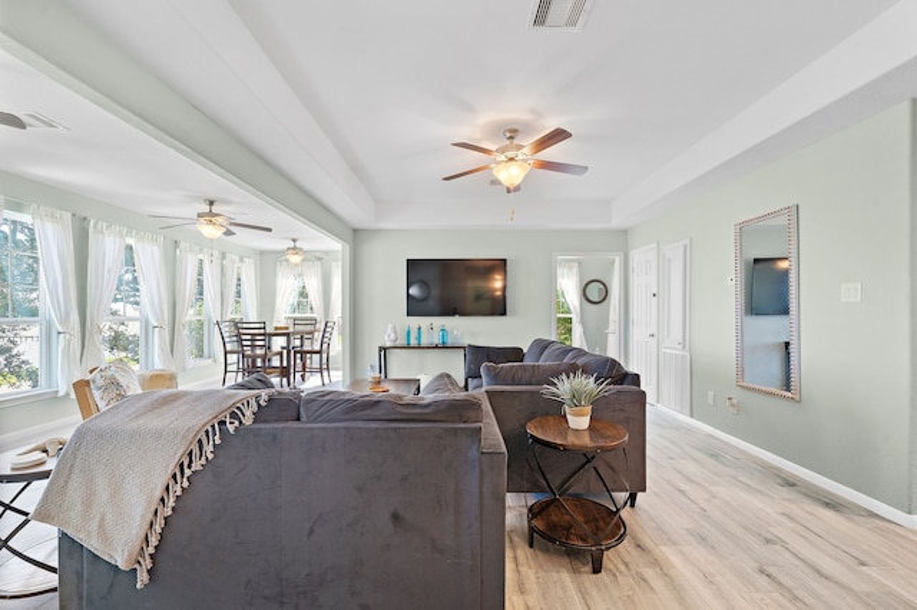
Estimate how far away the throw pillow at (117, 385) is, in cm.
233.2
